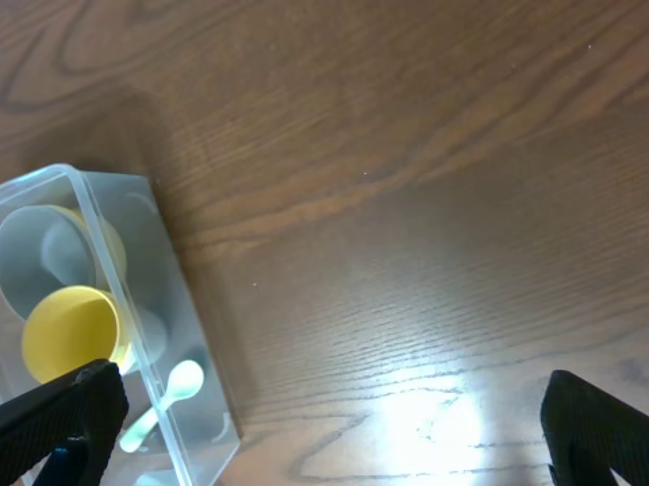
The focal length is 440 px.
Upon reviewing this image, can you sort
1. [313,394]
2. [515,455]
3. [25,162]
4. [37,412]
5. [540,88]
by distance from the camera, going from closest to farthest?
1. [37,412]
2. [540,88]
3. [515,455]
4. [313,394]
5. [25,162]

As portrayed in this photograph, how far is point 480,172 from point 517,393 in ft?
0.597

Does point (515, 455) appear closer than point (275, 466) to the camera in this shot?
Yes

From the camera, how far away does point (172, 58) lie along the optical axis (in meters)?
0.402

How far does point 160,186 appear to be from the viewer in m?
0.428

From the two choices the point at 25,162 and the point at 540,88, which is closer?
the point at 540,88

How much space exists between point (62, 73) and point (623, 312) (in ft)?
1.804

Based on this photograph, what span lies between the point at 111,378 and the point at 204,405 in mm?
346

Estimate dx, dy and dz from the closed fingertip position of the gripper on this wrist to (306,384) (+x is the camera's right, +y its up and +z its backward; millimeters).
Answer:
(-18, -99, -318)

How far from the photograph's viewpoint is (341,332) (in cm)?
39.4

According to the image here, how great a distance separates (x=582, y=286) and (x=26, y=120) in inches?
21.93

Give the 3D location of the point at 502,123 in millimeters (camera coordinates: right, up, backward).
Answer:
(133, 90, -327)

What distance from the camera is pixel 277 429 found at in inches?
16.98

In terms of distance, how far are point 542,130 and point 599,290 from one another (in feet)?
0.417

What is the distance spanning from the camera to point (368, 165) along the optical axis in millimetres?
362

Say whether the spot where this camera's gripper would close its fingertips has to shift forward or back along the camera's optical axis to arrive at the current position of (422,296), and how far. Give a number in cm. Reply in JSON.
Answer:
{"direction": "forward", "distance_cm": 27.1}

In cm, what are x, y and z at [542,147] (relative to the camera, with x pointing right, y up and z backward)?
(16.1, 7.0, -32.1)

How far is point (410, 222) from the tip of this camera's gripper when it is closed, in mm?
278

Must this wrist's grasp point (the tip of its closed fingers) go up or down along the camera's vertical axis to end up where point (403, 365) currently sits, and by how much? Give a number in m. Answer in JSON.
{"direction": "down", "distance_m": 0.072}

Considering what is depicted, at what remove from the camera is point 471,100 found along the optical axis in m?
0.331

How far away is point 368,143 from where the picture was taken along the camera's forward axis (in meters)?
0.359

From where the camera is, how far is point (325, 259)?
1.271ft

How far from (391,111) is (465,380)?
0.230m

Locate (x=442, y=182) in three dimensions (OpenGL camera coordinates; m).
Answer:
(0.094, 0.048, -0.347)

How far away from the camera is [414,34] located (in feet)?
1.100

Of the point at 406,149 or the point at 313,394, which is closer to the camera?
the point at 406,149

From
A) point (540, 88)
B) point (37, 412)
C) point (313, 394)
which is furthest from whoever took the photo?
point (313, 394)
